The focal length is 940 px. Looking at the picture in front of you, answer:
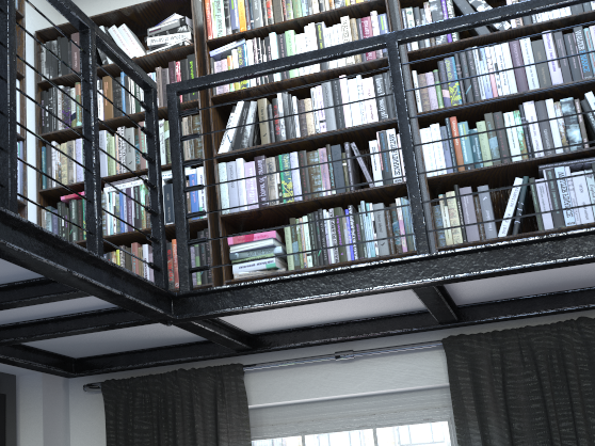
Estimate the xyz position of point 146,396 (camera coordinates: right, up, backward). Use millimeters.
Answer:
(-676, -777, -4208)

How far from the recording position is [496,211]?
13.5ft

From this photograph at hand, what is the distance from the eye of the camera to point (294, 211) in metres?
4.16

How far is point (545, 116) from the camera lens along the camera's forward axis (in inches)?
154

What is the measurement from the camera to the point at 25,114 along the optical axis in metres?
3.83

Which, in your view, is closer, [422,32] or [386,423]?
[422,32]

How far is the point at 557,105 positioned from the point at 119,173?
76.0 inches

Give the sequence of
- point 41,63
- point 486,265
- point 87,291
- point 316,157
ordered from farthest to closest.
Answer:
point 41,63
point 316,157
point 486,265
point 87,291

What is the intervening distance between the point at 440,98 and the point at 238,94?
91cm

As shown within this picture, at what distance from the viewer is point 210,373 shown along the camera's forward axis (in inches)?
164

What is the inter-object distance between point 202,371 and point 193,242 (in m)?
0.94

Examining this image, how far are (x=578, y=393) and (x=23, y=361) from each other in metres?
2.22

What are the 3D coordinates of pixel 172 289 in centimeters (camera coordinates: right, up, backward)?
(-55, -29, -409)

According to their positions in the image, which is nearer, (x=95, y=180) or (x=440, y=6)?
(x=95, y=180)

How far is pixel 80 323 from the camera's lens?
3.46 meters

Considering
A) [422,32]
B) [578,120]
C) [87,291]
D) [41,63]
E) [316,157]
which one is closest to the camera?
[87,291]

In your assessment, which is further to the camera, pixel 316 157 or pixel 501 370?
pixel 316 157

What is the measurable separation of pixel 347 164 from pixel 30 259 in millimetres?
1889

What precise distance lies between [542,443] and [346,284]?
1125 millimetres

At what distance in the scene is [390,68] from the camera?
133 inches

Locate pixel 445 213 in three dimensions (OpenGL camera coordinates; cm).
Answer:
(59, 4, -389)

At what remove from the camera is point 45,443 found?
13.5 feet

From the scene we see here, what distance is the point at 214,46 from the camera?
4.42 metres
